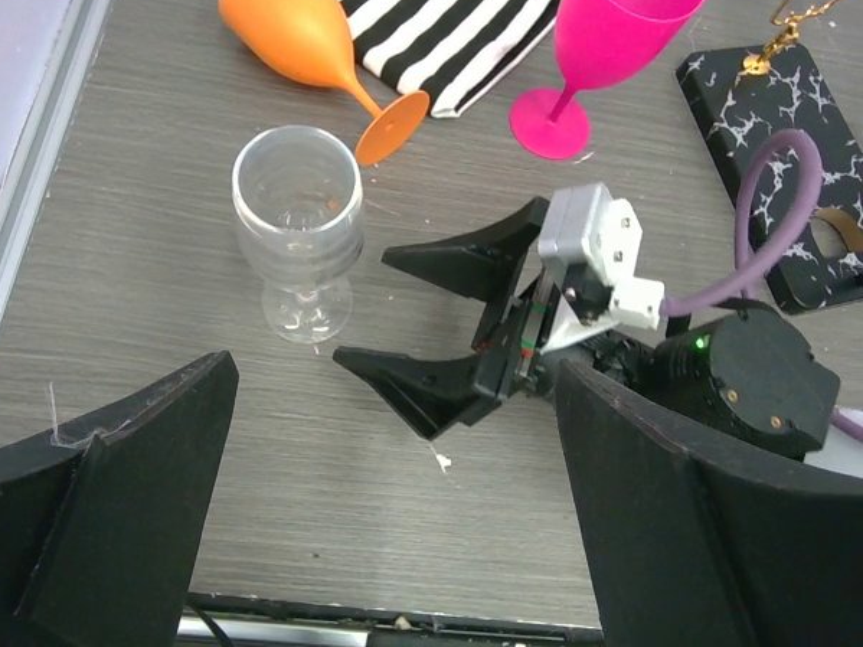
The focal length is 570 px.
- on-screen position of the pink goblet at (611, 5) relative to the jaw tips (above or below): above
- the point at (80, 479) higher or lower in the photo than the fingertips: lower
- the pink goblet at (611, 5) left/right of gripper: right
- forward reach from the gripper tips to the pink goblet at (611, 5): 275 millimeters
